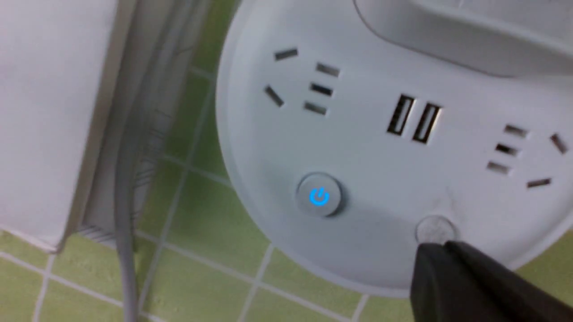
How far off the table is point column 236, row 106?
roughly 3.0 centimetres
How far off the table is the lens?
roughly 16.9 centimetres
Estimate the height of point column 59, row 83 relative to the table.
roughly 3.9 centimetres
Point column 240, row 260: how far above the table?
roughly 0.0 centimetres
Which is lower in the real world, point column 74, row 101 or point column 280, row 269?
point column 280, row 269
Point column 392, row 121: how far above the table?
roughly 3.2 centimetres
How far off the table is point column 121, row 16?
roughly 3.4 centimetres
